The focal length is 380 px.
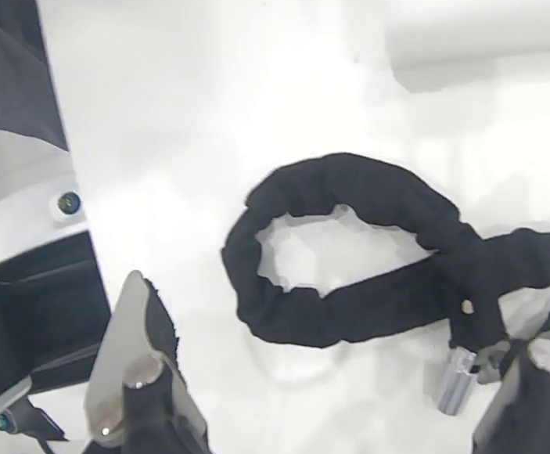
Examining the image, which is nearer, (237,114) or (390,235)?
(390,235)

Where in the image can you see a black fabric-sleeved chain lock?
(347, 318)

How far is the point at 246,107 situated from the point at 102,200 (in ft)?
0.376

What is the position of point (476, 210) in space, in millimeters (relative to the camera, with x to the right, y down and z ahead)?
(109, -10, 190)

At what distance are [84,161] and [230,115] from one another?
10.6 centimetres

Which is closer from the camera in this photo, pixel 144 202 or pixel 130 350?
pixel 130 350

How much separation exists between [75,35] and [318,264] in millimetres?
214

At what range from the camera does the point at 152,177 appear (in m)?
0.255

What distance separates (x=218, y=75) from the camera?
236mm

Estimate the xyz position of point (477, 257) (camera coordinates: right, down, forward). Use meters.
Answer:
(0.098, 0.014, 0.169)

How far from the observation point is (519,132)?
7.10 inches

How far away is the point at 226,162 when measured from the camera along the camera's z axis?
23.8cm

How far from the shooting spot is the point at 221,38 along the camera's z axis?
23.4 cm

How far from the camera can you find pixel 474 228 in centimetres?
19.1

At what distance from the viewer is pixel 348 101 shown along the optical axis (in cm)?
21.1

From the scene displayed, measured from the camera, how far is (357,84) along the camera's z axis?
209 mm

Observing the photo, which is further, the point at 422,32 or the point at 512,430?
the point at 422,32

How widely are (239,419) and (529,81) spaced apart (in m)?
0.266
